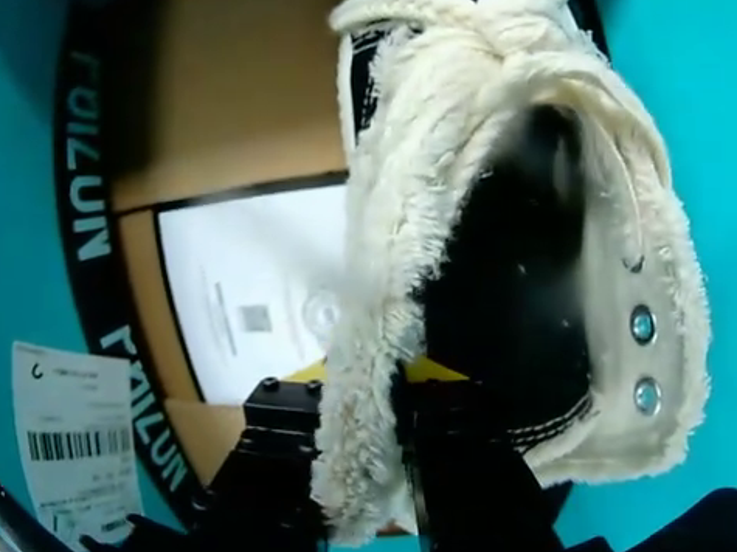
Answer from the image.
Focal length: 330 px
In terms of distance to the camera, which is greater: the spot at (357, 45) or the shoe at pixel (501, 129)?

the spot at (357, 45)

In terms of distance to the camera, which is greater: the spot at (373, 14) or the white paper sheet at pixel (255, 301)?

the white paper sheet at pixel (255, 301)

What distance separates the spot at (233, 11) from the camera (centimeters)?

roughly 11.1cm

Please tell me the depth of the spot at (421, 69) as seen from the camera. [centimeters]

roughly 5.6cm

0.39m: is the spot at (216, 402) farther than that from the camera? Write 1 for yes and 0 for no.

0

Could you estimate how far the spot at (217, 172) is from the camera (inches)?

roughly 5.3in

